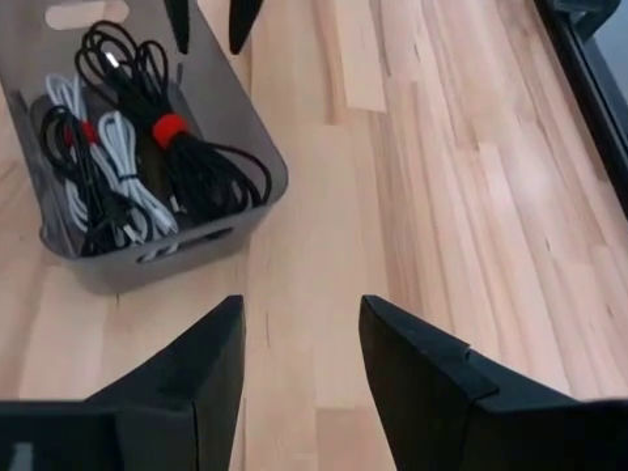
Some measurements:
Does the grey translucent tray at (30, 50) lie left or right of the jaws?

left

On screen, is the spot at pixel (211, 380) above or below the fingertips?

below

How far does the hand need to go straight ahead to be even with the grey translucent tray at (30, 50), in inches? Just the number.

8.8

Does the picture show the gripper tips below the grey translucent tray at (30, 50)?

yes

